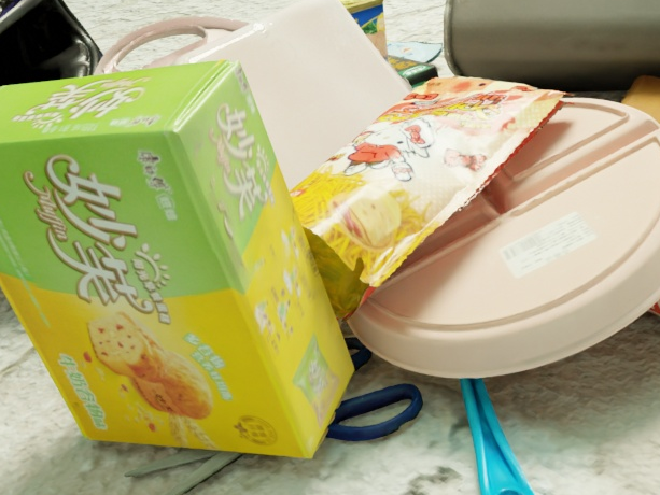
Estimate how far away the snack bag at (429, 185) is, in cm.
60.5
